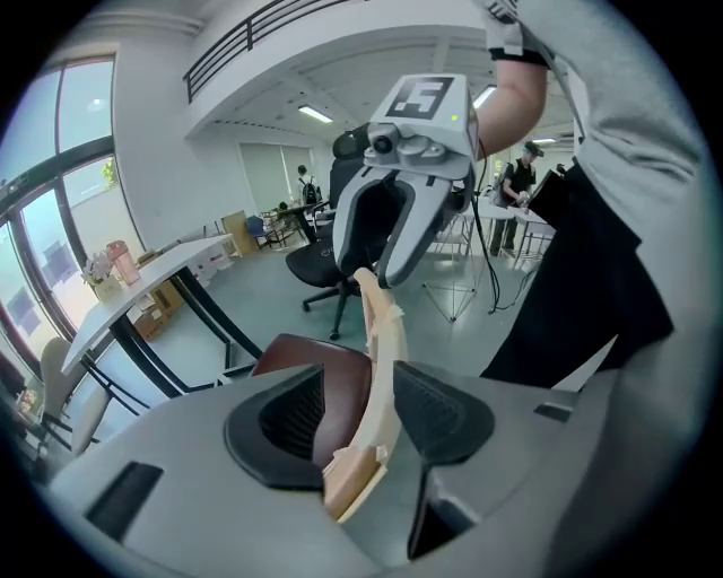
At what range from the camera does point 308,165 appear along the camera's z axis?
5049mm

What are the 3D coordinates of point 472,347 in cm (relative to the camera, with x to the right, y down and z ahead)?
(66.3, 36.0, 83.5)

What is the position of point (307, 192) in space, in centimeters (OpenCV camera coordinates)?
(-129.2, -240.7, 400.7)

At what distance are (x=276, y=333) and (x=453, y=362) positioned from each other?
1157mm

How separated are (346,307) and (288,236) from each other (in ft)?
11.215

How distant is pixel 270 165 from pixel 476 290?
5.059 m

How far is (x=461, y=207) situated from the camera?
5.43 inches

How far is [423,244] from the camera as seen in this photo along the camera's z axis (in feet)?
0.387

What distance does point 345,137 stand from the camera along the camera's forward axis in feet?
2.815

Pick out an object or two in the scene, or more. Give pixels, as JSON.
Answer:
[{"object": "rail", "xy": [379, 361]}]

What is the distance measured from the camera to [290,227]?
3.777 m

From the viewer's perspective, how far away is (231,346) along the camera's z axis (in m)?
1.045

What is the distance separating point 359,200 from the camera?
0.522 ft

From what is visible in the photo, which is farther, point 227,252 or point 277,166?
point 277,166

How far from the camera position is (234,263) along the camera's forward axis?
2443mm

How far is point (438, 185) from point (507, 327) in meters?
1.249

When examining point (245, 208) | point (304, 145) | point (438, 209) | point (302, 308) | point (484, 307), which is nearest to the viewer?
point (438, 209)

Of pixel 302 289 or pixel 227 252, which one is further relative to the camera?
pixel 227 252
